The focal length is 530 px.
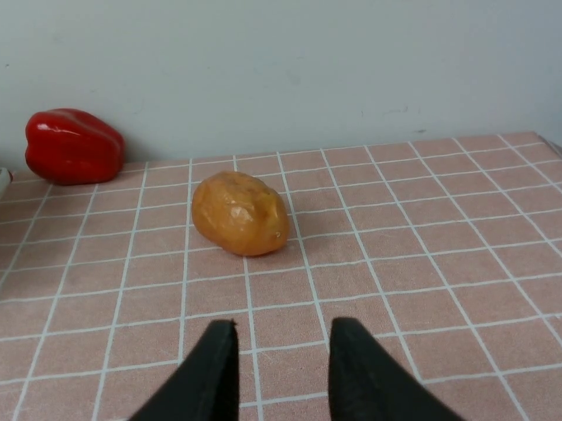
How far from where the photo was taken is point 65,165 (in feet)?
1.761

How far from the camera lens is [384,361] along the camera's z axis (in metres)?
0.094

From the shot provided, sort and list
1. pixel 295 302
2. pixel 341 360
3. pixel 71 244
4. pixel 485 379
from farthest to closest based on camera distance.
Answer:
pixel 71 244, pixel 295 302, pixel 485 379, pixel 341 360

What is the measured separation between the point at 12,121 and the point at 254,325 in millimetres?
363

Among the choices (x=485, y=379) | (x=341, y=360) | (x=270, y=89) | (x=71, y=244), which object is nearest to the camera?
(x=341, y=360)

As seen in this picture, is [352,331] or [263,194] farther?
[263,194]

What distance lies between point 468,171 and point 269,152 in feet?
0.700

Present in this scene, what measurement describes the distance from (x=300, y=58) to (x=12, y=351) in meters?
0.377

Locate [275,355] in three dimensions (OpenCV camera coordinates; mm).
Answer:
(-4, 95, 348)

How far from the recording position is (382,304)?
1.258 ft

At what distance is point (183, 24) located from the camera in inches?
20.38

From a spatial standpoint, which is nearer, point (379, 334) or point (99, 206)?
point (379, 334)

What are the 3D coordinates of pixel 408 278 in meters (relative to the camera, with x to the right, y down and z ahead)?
(0.097, 0.052, 0.407)

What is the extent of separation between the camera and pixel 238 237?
0.413 meters

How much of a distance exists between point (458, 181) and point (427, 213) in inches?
2.71

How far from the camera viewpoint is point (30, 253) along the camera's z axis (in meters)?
0.465

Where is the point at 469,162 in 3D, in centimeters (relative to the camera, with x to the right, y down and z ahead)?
(19.6, -5.0, 56.2)

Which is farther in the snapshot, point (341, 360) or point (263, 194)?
point (263, 194)

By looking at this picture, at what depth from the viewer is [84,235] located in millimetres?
484

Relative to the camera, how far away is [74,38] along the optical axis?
1.685ft

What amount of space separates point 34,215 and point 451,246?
1.288 feet

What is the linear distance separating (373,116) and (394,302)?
274 millimetres

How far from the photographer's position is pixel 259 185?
0.438 m
